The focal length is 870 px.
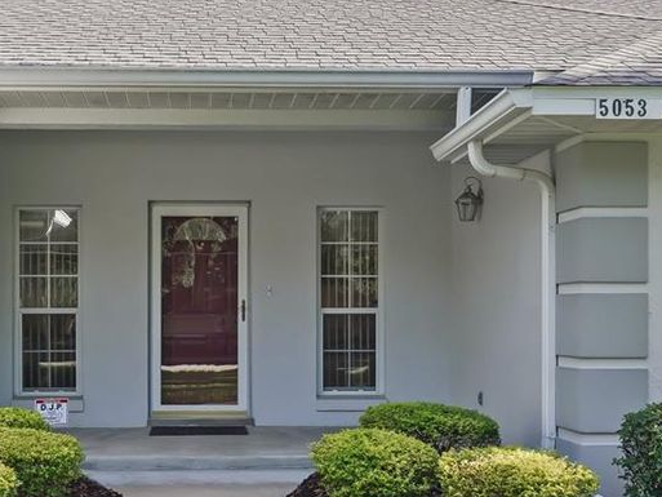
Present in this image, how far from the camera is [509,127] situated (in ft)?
20.5

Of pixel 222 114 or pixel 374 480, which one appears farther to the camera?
pixel 222 114

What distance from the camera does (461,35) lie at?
8260mm

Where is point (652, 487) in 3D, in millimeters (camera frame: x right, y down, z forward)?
(1970, 1480, 5551)

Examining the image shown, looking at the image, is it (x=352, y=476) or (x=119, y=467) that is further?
(x=119, y=467)

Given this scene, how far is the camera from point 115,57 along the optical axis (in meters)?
6.98

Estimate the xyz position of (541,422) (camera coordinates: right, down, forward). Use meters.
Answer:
(1.61, 1.35, 6.88)

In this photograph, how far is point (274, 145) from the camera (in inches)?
367

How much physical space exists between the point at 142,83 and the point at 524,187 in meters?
3.20

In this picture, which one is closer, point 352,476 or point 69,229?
point 352,476

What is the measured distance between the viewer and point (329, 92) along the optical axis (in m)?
7.14

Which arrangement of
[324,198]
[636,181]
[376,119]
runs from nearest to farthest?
[636,181], [376,119], [324,198]

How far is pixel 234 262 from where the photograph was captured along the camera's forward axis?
9.28m

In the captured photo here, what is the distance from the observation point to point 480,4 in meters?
9.59

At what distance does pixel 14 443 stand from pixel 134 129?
3387 mm

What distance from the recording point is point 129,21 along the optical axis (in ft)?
26.8

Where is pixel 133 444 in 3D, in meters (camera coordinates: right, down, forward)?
(-1.76, 1.75, 7.56)

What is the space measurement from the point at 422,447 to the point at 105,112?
3.89m

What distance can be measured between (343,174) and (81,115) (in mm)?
3078

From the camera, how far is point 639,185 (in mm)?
6533

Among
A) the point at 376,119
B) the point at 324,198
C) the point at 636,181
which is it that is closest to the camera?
the point at 636,181

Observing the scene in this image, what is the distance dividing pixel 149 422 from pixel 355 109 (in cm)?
381

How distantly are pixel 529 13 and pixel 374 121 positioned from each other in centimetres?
247
